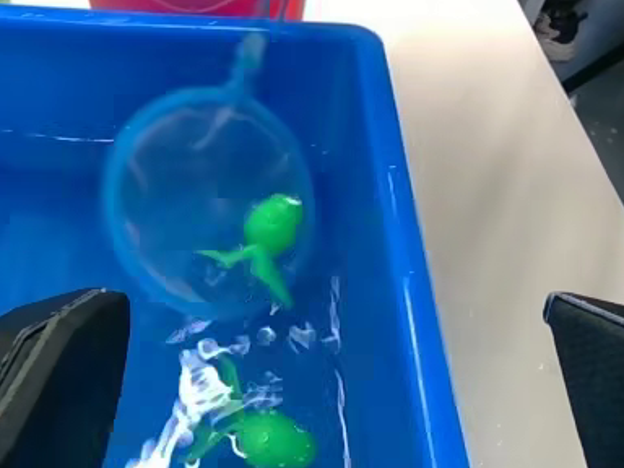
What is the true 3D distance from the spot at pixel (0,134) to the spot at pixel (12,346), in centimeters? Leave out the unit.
18.6
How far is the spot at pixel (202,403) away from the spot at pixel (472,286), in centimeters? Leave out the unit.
12.3
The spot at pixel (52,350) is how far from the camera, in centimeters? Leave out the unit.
6.9
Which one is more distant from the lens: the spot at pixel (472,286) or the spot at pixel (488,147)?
spot at pixel (488,147)
